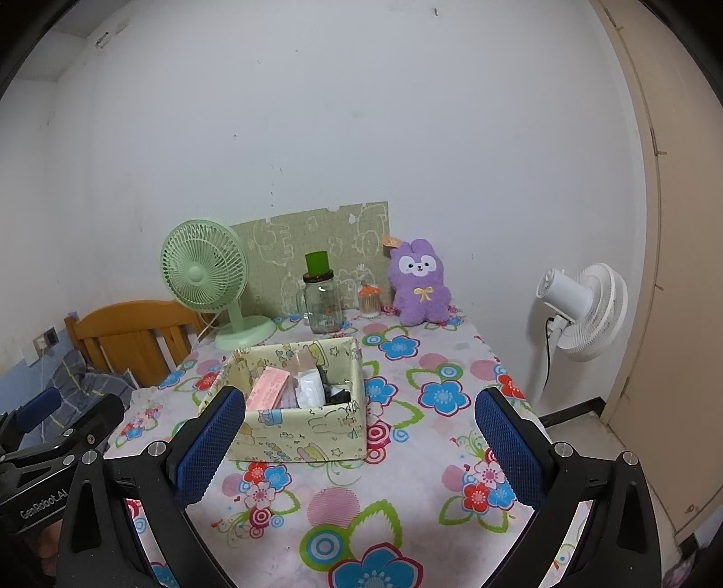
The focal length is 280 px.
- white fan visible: Yes
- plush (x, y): (x=420, y=282)
